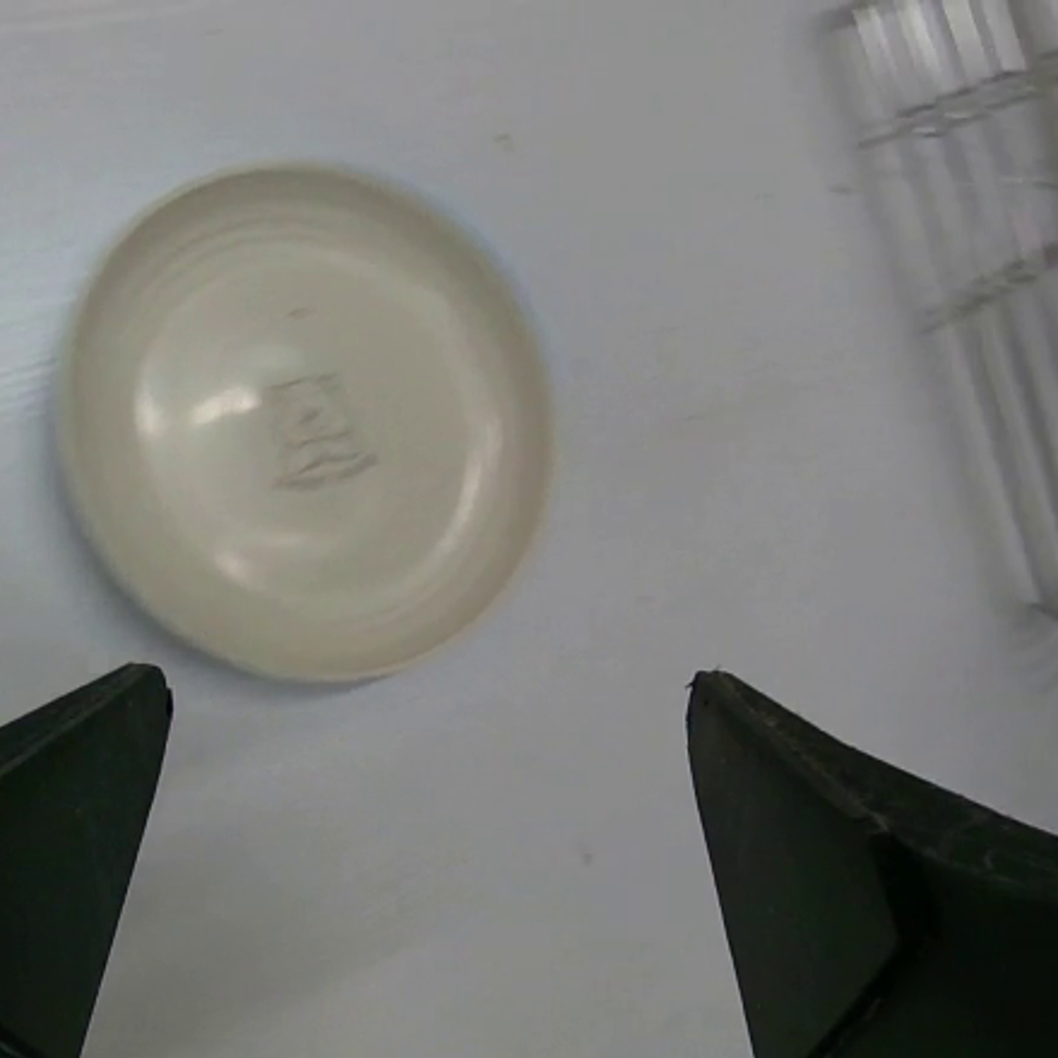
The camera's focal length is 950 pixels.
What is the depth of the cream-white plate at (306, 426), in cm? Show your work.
Actual size: about 19.6 cm
Opposite edges: (305, 167), (305, 679)
Apparent size = 679 - 167 = 512 px
Depth = focal length * actual size / apparent size = 950 * 19.6 / 512 = 36.4 cm
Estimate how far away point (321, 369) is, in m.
0.38
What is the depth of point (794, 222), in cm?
49.7
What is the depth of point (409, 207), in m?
0.38
